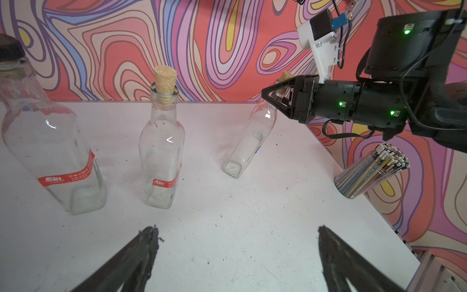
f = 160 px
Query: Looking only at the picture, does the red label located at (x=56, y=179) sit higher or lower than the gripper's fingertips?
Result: Higher
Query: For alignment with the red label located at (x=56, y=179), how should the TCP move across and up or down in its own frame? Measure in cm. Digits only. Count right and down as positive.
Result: (-23.3, 4.8)
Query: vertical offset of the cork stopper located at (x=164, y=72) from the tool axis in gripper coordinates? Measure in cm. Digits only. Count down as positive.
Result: -7.3
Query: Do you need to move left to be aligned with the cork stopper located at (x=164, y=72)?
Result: Yes
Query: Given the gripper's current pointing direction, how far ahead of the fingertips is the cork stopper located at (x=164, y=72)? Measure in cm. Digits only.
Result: 11.9
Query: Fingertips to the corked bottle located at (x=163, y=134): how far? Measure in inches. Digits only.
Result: 6.2
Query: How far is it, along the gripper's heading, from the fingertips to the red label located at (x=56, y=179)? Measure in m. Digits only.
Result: 0.108
